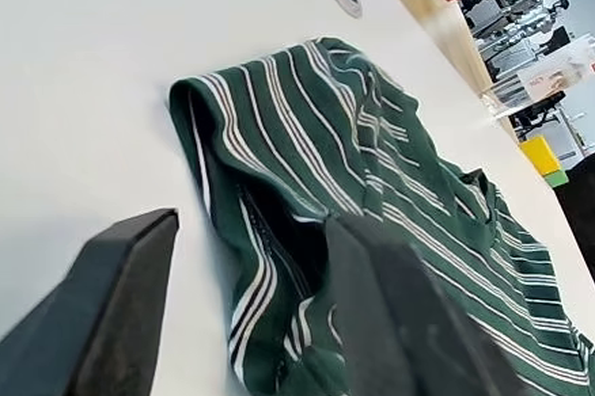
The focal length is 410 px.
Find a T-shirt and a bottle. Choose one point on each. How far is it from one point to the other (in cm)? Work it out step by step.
T-shirt: at (299, 136), depth ≈ 18.3 cm
Bottle: at (586, 56), depth ≈ 59.4 cm
Difference across the image ≈ 50.1 cm
Depth difference = 59.4 - 18.3 = 41.1 cm
Distance = √(difference across the image² + depth difference²) = √(50.1² + 41.1²) = 64.8 cm
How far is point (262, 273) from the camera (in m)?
0.132
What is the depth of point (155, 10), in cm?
15.8
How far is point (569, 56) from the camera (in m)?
0.601
